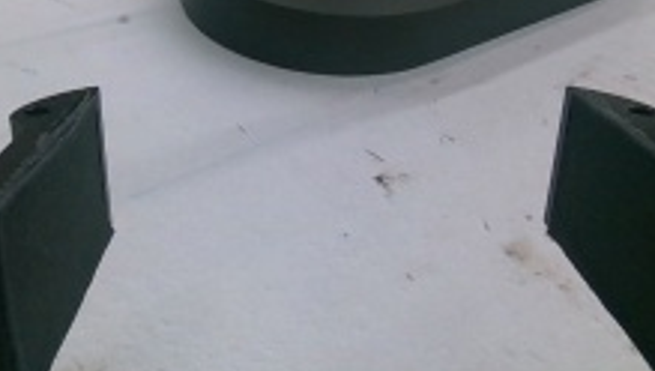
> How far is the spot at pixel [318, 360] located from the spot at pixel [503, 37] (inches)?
8.4 in
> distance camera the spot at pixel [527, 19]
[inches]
13.4 in
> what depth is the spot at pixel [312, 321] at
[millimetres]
190 mm
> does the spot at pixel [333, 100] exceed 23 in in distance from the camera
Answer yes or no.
no
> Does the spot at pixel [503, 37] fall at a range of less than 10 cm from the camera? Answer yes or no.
no
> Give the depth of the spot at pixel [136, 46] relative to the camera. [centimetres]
28.6 cm
